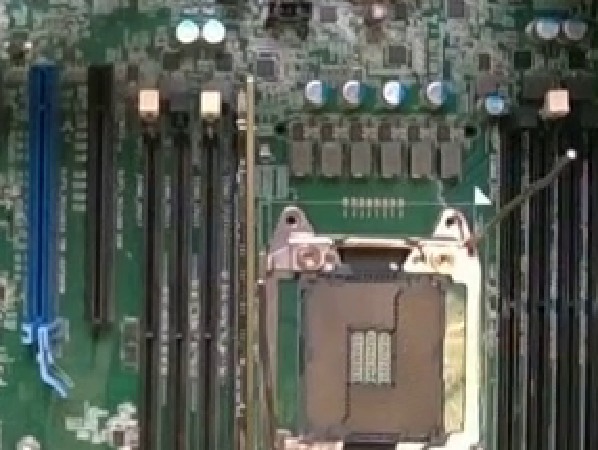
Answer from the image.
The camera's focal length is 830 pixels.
- camera-to-surface at 438,338 distance: 0.30 meters
- the CPU socket at 377,363 depth value: 0.30 meters
- the surface at 559,34 distance from lens: 0.30 meters
- straight-line distance the CPU socket at 377,363 to the surface at 438,338: 0.02 meters
- the surface at 375,15 z distance from camera: 0.29 meters
